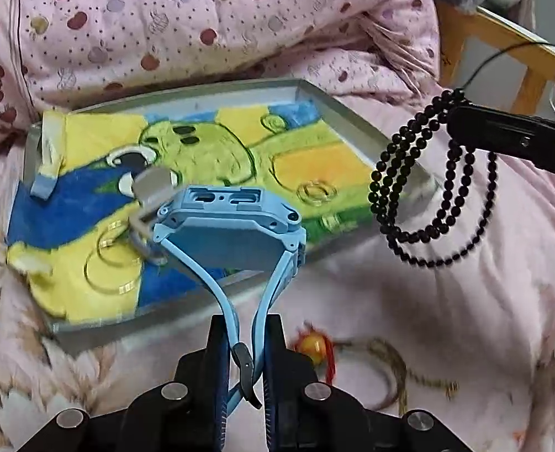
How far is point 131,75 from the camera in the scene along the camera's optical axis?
299 millimetres

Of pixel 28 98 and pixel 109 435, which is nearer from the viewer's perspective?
pixel 109 435

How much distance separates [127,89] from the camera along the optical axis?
312 millimetres

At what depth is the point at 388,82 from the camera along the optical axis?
0.49m

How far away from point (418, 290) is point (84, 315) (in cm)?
24.3

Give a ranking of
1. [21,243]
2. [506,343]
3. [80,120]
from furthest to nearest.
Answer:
[80,120] > [506,343] > [21,243]

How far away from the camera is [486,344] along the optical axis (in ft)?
0.73

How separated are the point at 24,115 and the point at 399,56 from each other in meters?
0.54

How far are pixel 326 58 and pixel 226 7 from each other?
0.22 meters

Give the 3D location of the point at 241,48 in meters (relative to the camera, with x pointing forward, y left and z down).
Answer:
(0.341, 0.036, -0.198)

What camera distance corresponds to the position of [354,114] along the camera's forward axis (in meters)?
0.39

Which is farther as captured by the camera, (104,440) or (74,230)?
(74,230)

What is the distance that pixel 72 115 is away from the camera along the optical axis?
0.28m

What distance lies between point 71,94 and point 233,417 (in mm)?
319

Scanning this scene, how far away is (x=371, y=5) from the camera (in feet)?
1.34

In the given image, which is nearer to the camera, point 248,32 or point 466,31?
point 248,32

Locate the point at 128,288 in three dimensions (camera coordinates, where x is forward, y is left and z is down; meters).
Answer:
(0.208, 0.099, 0.042)

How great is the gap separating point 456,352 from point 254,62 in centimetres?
37.8

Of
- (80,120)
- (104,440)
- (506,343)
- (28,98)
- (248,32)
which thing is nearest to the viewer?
(104,440)

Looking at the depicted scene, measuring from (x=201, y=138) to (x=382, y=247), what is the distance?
21.2 cm

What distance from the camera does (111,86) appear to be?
11.64 inches

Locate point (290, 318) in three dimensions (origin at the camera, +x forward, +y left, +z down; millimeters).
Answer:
(216, -9, 60)

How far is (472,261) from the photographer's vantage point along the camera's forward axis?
285 mm
